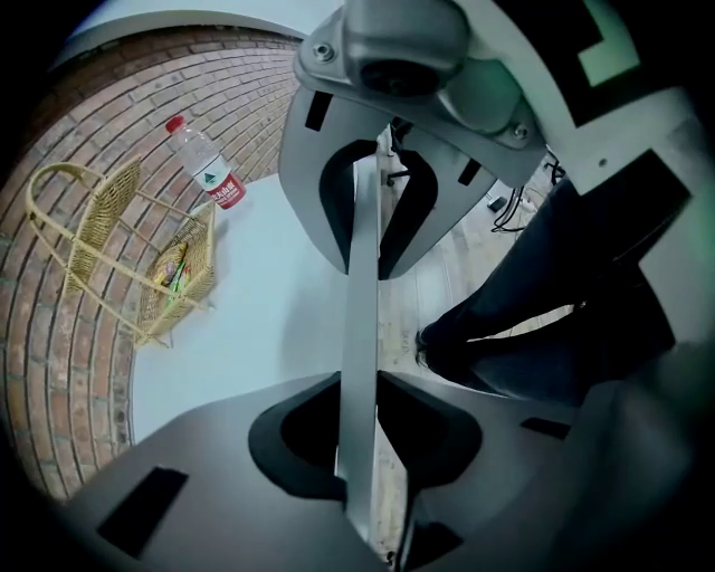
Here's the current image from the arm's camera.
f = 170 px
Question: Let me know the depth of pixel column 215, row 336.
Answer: roughly 0.197 meters

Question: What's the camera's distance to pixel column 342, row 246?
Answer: roughly 0.105 meters

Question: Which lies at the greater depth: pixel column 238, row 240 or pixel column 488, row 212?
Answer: pixel column 488, row 212

